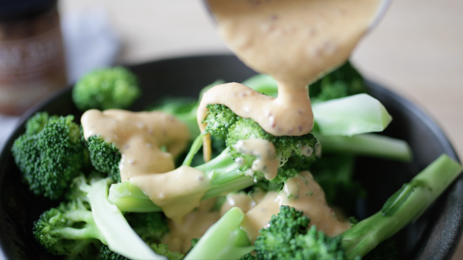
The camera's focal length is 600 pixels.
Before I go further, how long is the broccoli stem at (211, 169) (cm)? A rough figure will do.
7
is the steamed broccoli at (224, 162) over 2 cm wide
yes
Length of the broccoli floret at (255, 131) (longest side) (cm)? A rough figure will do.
5
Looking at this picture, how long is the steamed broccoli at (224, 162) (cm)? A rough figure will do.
10
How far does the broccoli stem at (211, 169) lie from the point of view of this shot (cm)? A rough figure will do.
30
